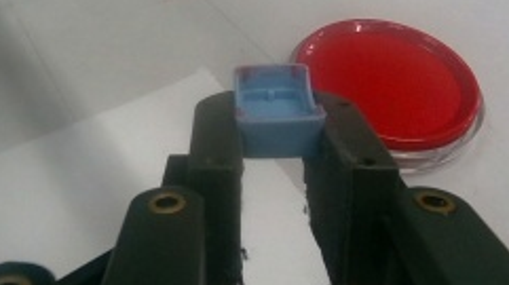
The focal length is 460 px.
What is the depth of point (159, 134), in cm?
18.4
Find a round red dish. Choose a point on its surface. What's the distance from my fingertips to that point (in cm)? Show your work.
Where the fingertips would meet: at (268, 131), depth ≈ 11.2 cm
Round red dish: at (379, 64), depth ≈ 19.9 cm
Forward = object depth − fingertip depth = 19.9 − 11.2 = 8.7 cm
Right of the fingertips ≈ 5.5 cm
Down from the fingertips ≈ -2.4 cm
Total distance = √(forward² + right² + down²) = √(8.7² + 5.5² + (-2.4)²) = 10.6 cm
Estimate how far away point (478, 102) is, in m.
0.180
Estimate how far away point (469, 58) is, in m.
0.224
